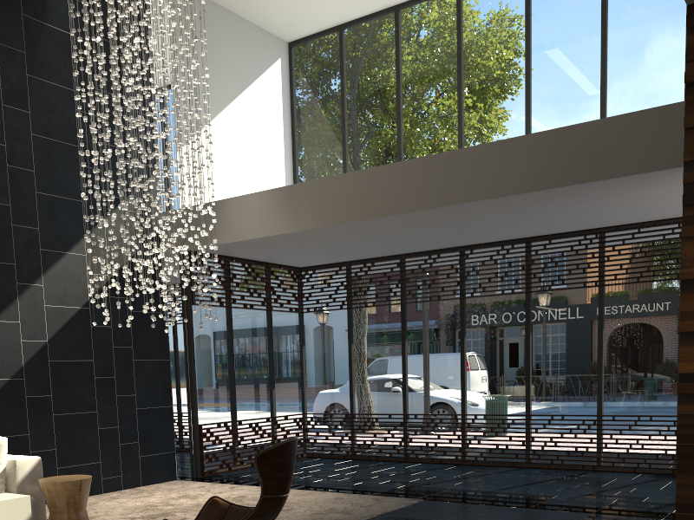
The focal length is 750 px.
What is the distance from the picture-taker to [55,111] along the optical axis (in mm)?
8251

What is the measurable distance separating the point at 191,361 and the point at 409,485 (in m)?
3.17

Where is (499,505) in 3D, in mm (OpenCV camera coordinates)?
(1406, 2196, 6563)

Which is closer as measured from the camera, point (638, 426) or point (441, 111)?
point (638, 426)

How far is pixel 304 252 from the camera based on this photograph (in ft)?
32.6

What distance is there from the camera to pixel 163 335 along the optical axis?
8984 millimetres

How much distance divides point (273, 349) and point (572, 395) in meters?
4.16

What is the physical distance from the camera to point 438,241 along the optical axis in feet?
31.1

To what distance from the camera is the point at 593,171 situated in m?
6.80

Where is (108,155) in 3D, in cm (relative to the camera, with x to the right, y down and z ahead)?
(-222, -94, 744)

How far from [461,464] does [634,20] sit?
5344mm

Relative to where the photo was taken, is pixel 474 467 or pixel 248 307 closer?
pixel 474 467

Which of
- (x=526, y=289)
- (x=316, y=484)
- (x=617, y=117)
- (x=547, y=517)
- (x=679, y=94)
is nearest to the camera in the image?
(x=547, y=517)

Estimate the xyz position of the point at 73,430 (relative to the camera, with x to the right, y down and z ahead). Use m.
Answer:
(-2.91, 1.75, 7.72)

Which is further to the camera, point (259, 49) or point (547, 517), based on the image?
point (259, 49)

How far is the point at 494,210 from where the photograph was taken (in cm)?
778

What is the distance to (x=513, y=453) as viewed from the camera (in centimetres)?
913

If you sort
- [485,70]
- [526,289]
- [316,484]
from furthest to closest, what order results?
[485,70]
[526,289]
[316,484]

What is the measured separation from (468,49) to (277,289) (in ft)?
12.7

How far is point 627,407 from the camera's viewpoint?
28.0 ft

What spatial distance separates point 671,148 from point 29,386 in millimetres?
6202

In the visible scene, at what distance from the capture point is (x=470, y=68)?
10.2 meters

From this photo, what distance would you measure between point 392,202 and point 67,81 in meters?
3.61
